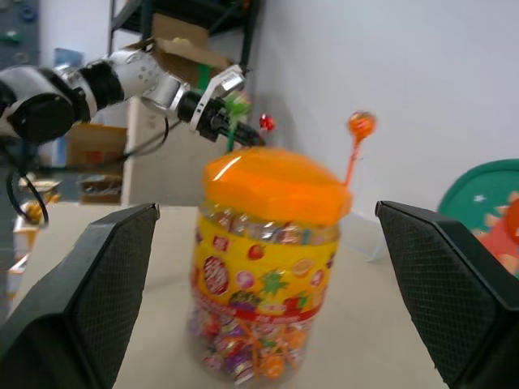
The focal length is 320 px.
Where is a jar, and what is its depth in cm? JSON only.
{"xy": [274, 206], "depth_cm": 24.7}
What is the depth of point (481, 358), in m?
0.060
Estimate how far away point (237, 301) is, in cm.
26.8
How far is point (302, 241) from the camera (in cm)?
26.1
